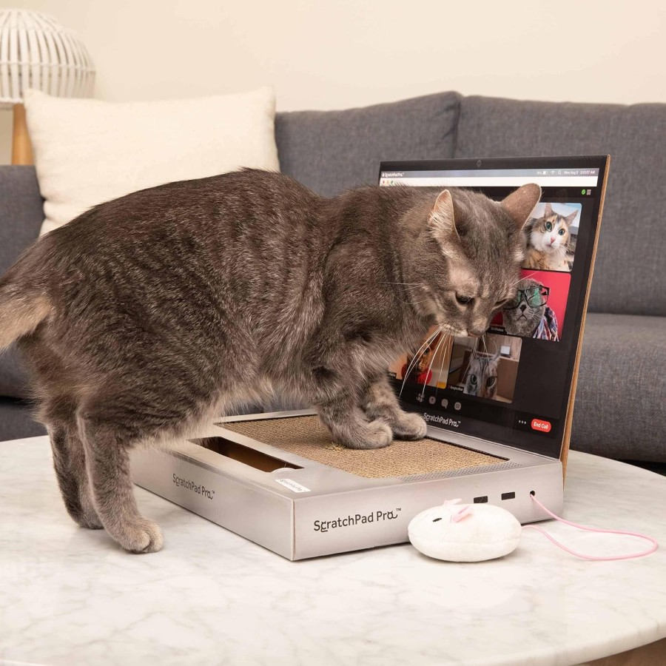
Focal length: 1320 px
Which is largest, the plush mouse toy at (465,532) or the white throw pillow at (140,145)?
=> The bigger of the two, the plush mouse toy at (465,532) or the white throw pillow at (140,145), is the white throw pillow.
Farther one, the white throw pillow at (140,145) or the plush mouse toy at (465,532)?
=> Of the white throw pillow at (140,145) and the plush mouse toy at (465,532), the one sitting further away is the white throw pillow.
